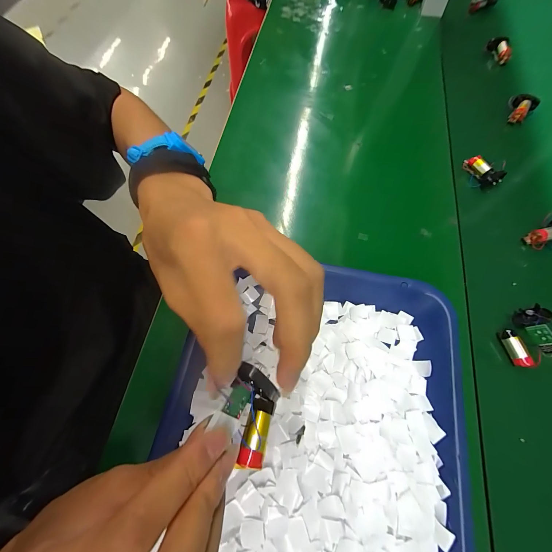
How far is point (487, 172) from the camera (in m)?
0.352
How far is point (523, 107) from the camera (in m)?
0.397
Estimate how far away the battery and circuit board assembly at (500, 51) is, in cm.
47.0
